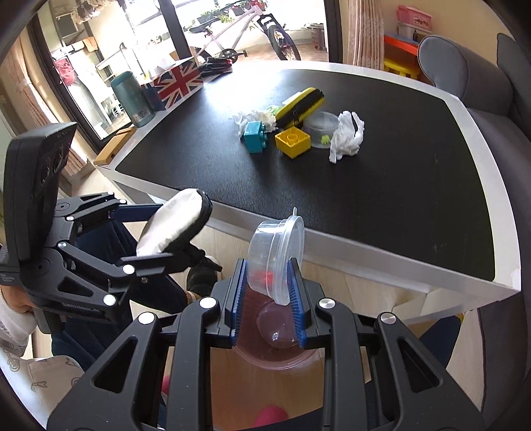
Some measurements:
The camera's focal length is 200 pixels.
If someone looked at this image through the back of the sheet, on which side of the teal block @ 254,136 would they see the flask @ 133,98, left or right?
right
To widen the gap between the yellow block @ 294,143 and the pouch @ 174,227 by nudging only the pouch @ 174,227, which side of the pouch @ 174,227 do you touch, right or left, in the camera's view?
right
To line the teal block @ 254,136 up vertically with the flask @ 133,98 in the picture, must the teal block @ 254,136 slide to the left?
yes
Which border of the image, right or left, is nearer to the Union Jack box @ 176,83?
left
From the camera's view, the yellow block @ 294,143 is not on which side of the pouch @ 174,227: left or right?
left
